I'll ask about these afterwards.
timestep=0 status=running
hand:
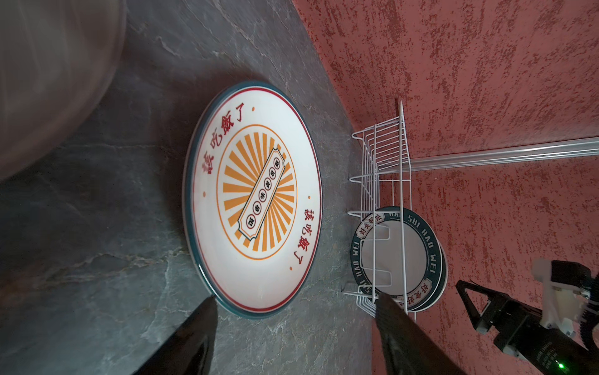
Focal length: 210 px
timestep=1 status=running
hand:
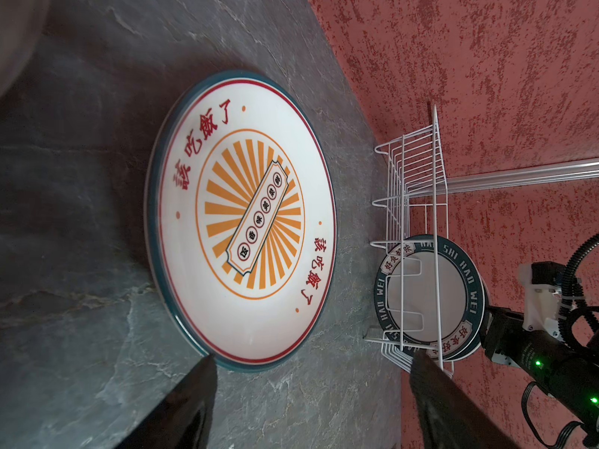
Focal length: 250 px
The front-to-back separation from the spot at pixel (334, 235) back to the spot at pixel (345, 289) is 72 millimeters.
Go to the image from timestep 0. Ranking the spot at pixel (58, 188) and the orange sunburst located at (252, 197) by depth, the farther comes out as the orange sunburst located at (252, 197).
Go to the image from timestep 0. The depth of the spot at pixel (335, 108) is 435 millimeters.
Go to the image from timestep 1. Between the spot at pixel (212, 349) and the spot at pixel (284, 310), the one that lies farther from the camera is the spot at pixel (284, 310).
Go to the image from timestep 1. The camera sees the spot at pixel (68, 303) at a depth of 112 millimeters.
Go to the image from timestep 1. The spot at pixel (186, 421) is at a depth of 74 millimeters.
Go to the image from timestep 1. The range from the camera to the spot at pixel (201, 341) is 137 millimeters.
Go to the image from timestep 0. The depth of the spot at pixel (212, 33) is 176 millimeters.
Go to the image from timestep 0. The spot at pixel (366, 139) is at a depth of 605 millimeters.
